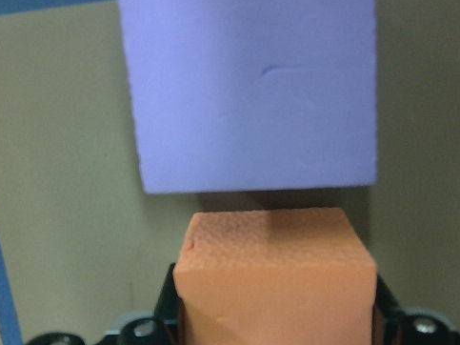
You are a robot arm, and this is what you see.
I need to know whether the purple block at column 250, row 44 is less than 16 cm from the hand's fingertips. yes
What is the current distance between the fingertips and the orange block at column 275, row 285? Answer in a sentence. The orange block at column 275, row 285 is located 3.5 cm from the end effector's fingertips.
